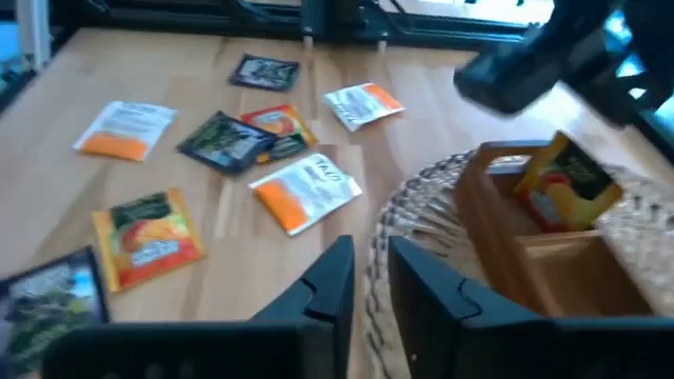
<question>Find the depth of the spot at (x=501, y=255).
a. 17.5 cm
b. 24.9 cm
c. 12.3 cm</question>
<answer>b</answer>
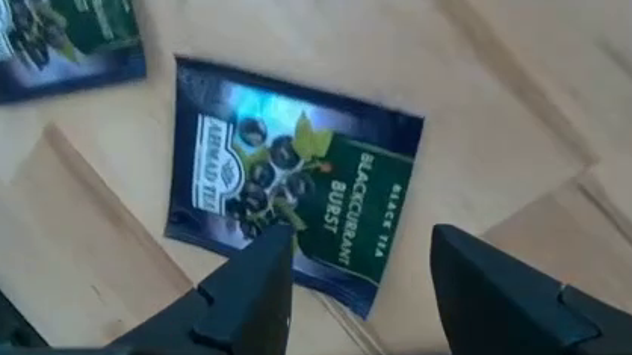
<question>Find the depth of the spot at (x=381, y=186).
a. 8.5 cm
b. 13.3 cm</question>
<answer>b</answer>
